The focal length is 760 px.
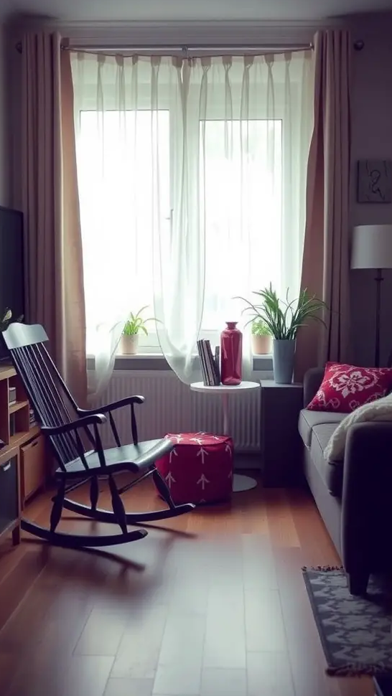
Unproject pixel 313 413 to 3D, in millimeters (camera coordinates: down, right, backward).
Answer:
(351, 628, -4052)

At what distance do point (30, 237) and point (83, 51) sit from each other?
1184 mm

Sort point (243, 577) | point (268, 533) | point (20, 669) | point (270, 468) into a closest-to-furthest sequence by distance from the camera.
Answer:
1. point (20, 669)
2. point (243, 577)
3. point (268, 533)
4. point (270, 468)

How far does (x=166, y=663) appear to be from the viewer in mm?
2348

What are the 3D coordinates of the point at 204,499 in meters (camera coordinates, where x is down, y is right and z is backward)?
(0.82, 0.04, -4.09)

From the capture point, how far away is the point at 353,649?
95.4 inches

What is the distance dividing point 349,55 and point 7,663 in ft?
12.4

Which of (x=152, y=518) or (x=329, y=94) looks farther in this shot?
(x=329, y=94)

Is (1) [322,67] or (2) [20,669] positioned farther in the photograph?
(1) [322,67]

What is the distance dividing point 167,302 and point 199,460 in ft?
3.66

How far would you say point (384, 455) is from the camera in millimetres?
2705

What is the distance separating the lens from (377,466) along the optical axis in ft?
8.93

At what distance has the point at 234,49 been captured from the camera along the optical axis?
4.65 meters

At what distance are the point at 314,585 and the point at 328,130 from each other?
2.74 m

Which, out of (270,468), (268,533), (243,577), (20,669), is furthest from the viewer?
(270,468)

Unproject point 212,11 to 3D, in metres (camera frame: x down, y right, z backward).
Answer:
(-1.99, 0.10, -4.49)

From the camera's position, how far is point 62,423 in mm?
3877

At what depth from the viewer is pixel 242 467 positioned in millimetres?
4868

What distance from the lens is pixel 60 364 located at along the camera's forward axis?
4628 millimetres

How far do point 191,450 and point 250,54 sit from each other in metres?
2.44

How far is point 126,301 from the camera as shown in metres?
4.76

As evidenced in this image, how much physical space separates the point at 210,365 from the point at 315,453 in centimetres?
111

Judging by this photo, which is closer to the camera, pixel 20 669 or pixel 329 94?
pixel 20 669
